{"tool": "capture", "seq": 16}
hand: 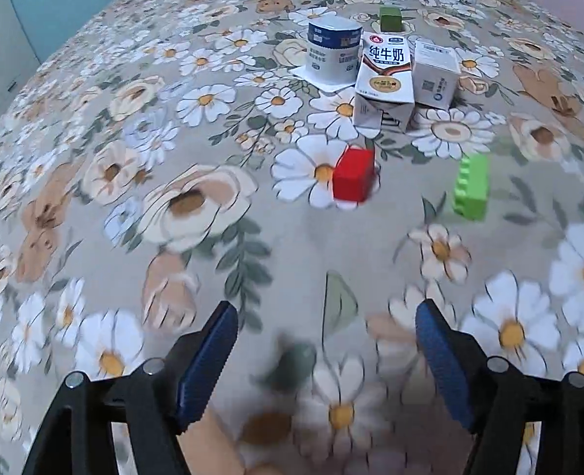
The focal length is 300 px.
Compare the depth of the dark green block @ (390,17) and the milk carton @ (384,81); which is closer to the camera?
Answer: milk carton
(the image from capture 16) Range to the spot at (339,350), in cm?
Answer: 14.6
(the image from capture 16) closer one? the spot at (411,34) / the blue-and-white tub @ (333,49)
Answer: blue-and-white tub @ (333,49)
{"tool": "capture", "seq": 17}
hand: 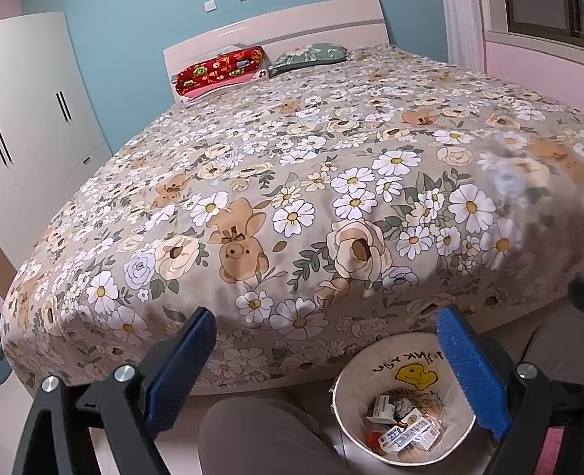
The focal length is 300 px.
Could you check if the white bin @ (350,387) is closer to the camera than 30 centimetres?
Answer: no
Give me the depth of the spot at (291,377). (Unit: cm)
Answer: 53.4
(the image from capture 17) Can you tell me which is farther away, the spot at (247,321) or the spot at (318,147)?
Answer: spot at (318,147)
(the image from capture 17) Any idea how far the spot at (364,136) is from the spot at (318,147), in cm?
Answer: 10.2
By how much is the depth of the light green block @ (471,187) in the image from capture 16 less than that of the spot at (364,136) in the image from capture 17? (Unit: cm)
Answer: 43.4
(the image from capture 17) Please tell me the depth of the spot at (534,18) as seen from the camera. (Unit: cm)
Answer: 103.1
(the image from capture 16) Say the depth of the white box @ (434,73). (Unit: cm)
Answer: 21.1
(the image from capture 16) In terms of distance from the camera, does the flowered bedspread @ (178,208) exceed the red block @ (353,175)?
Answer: yes
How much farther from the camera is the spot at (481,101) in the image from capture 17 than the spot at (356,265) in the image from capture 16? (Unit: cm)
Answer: 48.1
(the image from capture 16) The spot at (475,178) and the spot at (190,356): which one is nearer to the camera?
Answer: spot at (190,356)
